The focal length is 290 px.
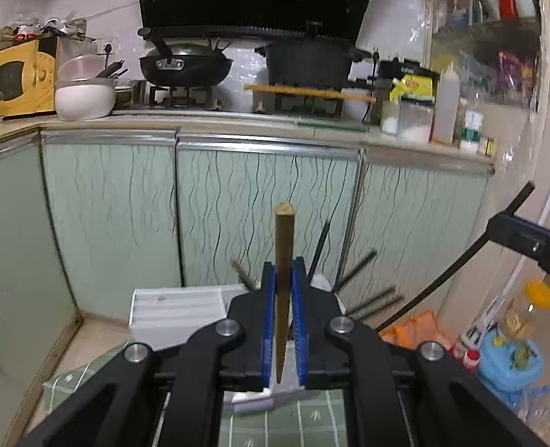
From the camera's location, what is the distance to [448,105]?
68.5cm

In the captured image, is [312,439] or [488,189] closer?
[312,439]

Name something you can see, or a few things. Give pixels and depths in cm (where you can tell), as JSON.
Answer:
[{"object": "blue tub", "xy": [510, 364]}, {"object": "wok", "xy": [186, 64], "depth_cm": 72.9}, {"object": "white utensil rack", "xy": [181, 307], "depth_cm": 30.0}, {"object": "brown wooden chopstick", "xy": [283, 246]}, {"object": "pot", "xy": [311, 64], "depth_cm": 77.3}, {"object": "yellow microwave", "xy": [20, 80]}]

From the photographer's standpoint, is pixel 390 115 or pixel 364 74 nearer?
pixel 390 115

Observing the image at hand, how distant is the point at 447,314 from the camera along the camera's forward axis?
34.83 inches

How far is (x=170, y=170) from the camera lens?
0.677 meters

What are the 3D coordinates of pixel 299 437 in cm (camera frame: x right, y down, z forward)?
(3.1, 30.1, 32.5)

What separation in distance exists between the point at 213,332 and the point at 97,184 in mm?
779

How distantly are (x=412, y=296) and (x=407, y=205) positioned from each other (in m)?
0.339

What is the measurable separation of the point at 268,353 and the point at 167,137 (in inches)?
26.32

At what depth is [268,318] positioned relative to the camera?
8.7cm

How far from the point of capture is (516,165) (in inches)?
22.34

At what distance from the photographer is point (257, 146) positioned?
2.167ft

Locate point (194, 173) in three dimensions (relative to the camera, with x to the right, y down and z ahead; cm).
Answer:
(-19.7, -11.9, 68.5)

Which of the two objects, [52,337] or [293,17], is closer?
[52,337]

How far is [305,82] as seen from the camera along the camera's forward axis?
0.799 metres

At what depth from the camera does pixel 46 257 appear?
2.346ft

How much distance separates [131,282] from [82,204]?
0.286 m
